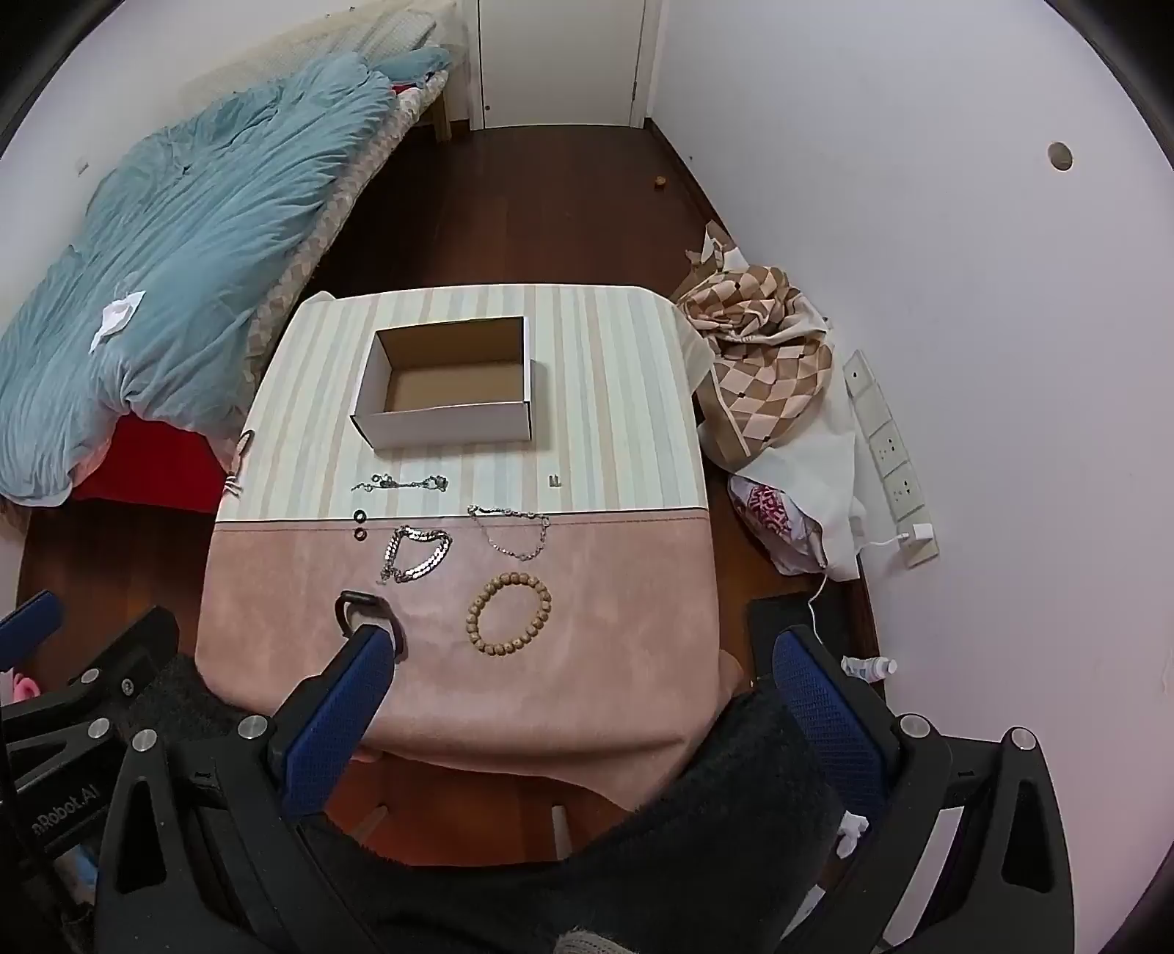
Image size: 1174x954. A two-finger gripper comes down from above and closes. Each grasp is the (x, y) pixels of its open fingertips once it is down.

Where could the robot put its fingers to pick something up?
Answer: [[508, 371], [548, 363]]

